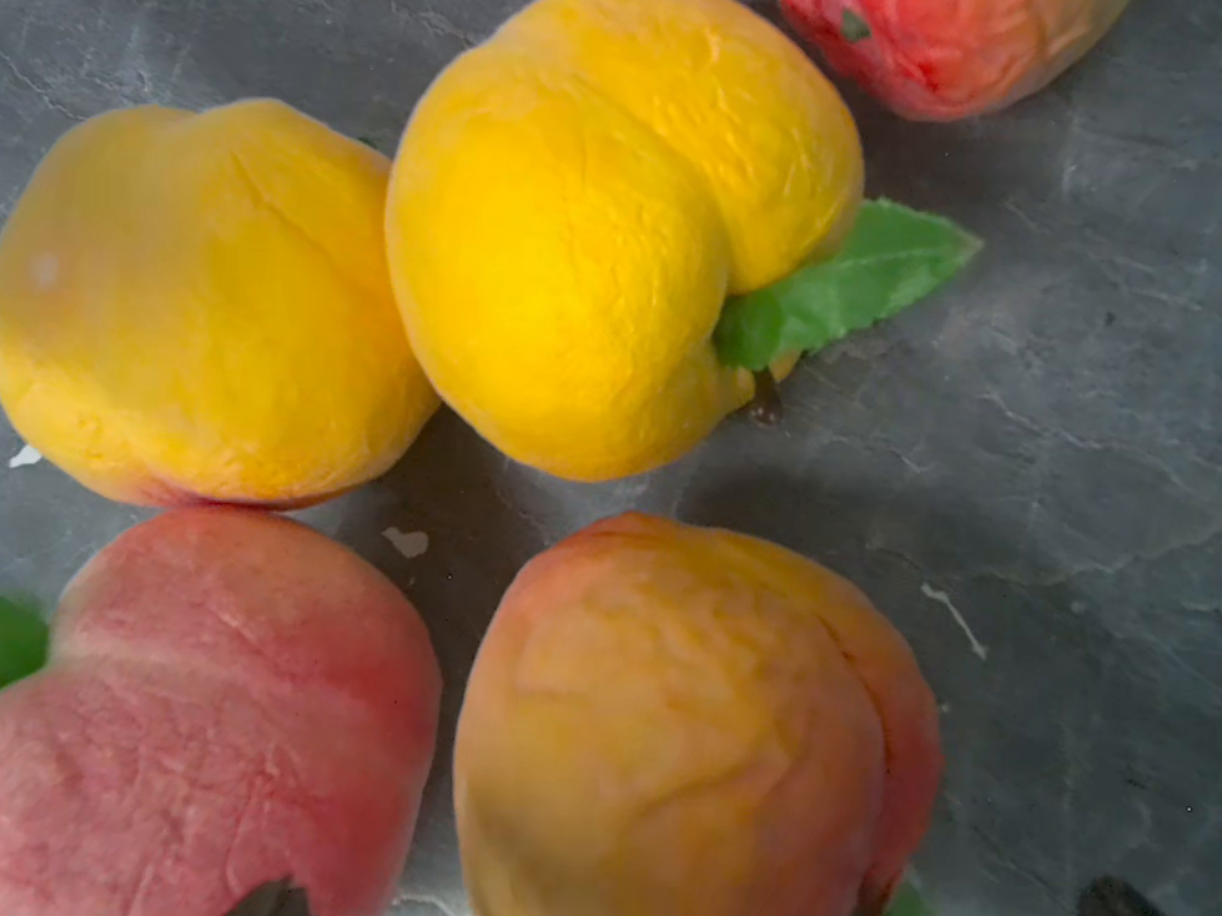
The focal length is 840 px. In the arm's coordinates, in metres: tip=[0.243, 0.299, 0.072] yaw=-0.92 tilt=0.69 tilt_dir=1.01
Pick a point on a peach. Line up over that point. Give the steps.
Peach: pixel (214, 750)
Going straight down, the gripper lands at: (698, 831)
Gap right in the image ≈ -0.071 m
Gap up in the image ≈ 0.003 m
Image right, in the arm's axes = (cos(yaw), sin(yaw)) = (cos(-0.92), sin(-0.92)) = (0.606, -0.796)
Image up, in the arm's axes = (-sin(yaw), cos(yaw)) = (0.796, 0.606)
Move = gap right · image right + gap up · image up = -0.071 · (0.606, -0.796) + 0.003 · (0.796, 0.606) = (-0.041, 0.058) m
Goal = tip + move = (0.243, 0.299) + (-0.041, 0.058) = (0.202, 0.357) m
Distance to move = √((-0.041)² + 0.058²) = 0.071 m
Lined up before the move (within 0.02 m)? 0.071 ≥ 0.02, so no
